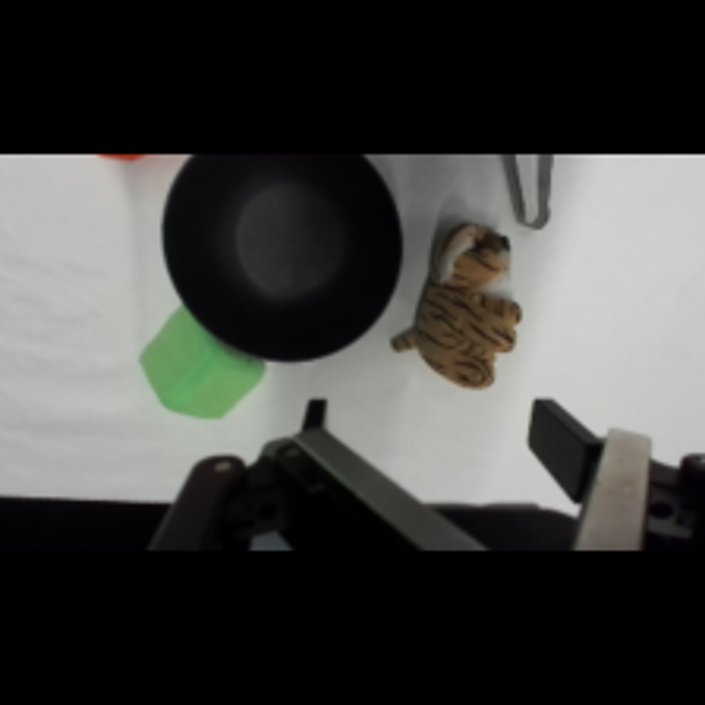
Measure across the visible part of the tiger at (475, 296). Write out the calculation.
True span ~ 12.6 cm
Edges: (437, 373), (505, 238)
Span in pixels = sqrt((505 - 437)**2 + (373 - 238)**2) = 151 px
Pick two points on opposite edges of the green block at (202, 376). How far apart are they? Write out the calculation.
True span ~ 9.8 cm
Edges: (152, 341), (237, 401)
Span in pixels = sqrt((237 - 152)**2 + (401 - 341)**2) = 104 px
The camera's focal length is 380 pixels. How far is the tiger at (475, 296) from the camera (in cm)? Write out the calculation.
Distance = focal length * true span / span in pixels = 380 * 12.6 / 151 = 31.7 cm
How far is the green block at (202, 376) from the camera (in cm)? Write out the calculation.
Distance = focal length * true span / span in pixels = 380 * 9.8 / 104 = 35.8 cm
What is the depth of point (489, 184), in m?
0.335
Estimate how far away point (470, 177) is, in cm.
33.3
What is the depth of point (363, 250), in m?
0.335
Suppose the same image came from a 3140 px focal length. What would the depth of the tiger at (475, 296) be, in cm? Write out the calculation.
Distance = focal length * true span / span in pixels = 3140 * 12.6 / 151 = 262.0 cm
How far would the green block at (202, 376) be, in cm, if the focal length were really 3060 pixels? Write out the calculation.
Distance = focal length * true span / span in pixels = 3060 * 9.8 / 104 = 288.3 cm
